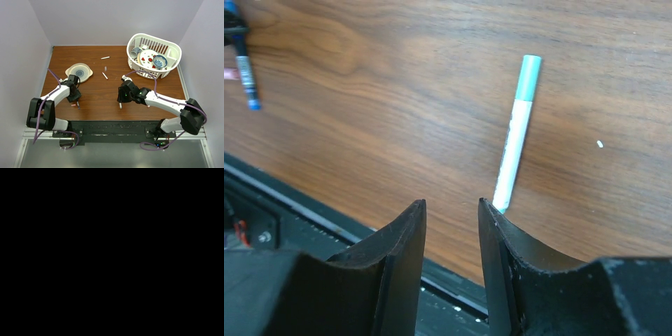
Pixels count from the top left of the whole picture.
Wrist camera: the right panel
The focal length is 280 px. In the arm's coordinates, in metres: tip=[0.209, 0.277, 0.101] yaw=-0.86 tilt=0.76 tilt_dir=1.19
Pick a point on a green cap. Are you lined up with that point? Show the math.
Green cap: pixel (528, 75)
Where the gripper would land if it went straight down: (495, 172)
Error right in the image ≈ 0.025 m
Error up in the image ≈ 0.073 m
Image right, in the arm's axes = (cos(yaw), sin(yaw)) = (cos(-0.86), sin(-0.86)) = (0.652, -0.758)
Image up, in the arm's axes = (-sin(yaw), cos(yaw)) = (0.758, 0.652)
Move = error right × image right + error up × image up = 0.025 × (0.652, -0.758) + 0.073 × (0.758, 0.652) = (0.072, 0.029) m
Goal = tip + move = (0.209, 0.277) + (0.072, 0.029) = (0.281, 0.306) m
Distance to move = √(0.072² + 0.029²) = 0.078 m
Lined up (within 0.02 m)? 0.078 ≥ 0.02, so no
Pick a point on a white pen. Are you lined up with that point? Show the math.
White pen: pixel (512, 154)
Where the gripper would land if it went straight down: (495, 172)
Error right in the image ≈ 0.016 m
Error up in the image ≈ 0.017 m
Image right, in the arm's axes = (cos(yaw), sin(yaw)) = (cos(-0.86), sin(-0.86)) = (0.652, -0.758)
Image up, in the arm's axes = (-sin(yaw), cos(yaw)) = (0.758, 0.652)
Move = error right × image right + error up × image up = 0.016 × (0.652, -0.758) + 0.017 × (0.758, 0.652) = (0.023, -0.001) m
Goal = tip + move = (0.209, 0.277) + (0.023, -0.001) = (0.232, 0.276) m
Distance to move = √(0.023² + (-0.001)²) = 0.023 m
Lined up (within 0.02 m)? 0.023 ≥ 0.02, so no
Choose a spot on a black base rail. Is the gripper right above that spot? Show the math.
Black base rail: pixel (308, 210)
Where the gripper would land if it went straight down: (495, 172)
Error right in the image ≈ -0.234 m
Error up in the image ≈ -0.070 m
Image right, in the arm's axes = (cos(yaw), sin(yaw)) = (cos(-0.86), sin(-0.86)) = (0.652, -0.758)
Image up, in the arm's axes = (-sin(yaw), cos(yaw)) = (0.758, 0.652)
Move = error right × image right + error up × image up = -0.234 × (0.652, -0.758) + (-0.070) × (0.758, 0.652) = (-0.206, 0.132) m
Goal = tip + move = (0.209, 0.277) + (-0.206, 0.132) = (0.003, 0.409) m
Distance to move = √((-0.206)² + 0.132²) = 0.245 m
Lined up (within 0.02 m)? 0.245 ≥ 0.02, so no
